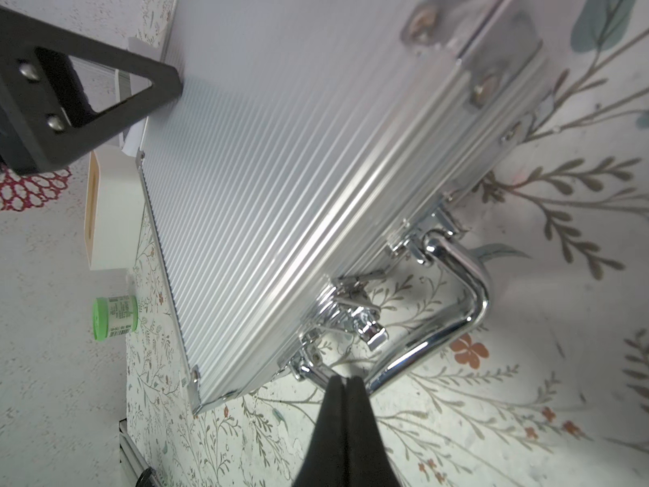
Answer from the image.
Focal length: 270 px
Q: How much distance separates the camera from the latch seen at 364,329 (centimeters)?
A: 12.0cm
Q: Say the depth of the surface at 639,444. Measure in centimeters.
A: 7.7cm
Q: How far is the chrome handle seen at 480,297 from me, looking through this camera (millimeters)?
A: 98mm
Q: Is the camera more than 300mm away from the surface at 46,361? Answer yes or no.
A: Yes
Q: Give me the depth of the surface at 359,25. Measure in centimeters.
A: 7.7cm
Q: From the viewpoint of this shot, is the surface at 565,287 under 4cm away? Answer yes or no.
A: No
